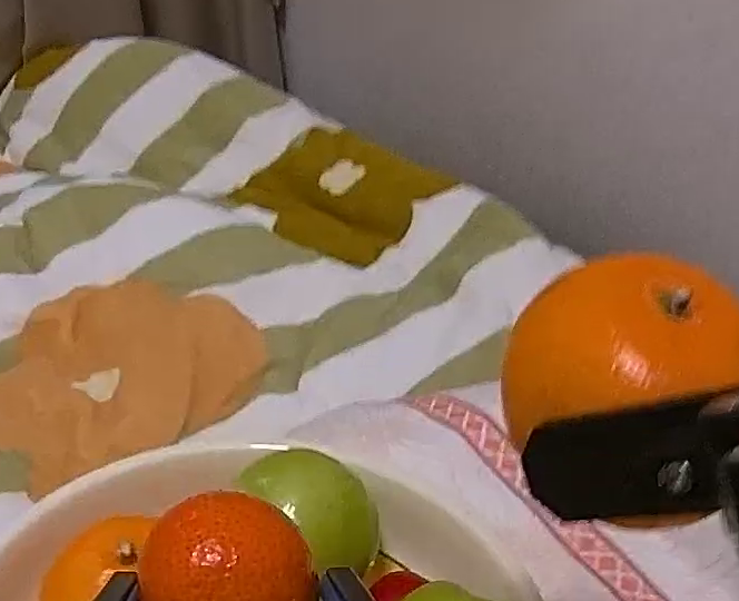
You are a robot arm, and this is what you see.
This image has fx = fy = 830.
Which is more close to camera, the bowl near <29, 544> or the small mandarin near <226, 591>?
Closer: the small mandarin
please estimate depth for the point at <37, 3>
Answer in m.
I'd say 1.045 m.
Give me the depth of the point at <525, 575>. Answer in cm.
It's about 25.8 cm away.
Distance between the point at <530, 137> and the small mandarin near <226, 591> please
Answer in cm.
Looks like 101.1 cm.
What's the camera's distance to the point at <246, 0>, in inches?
Roughly 53.6 in.
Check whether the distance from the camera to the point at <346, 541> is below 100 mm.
No
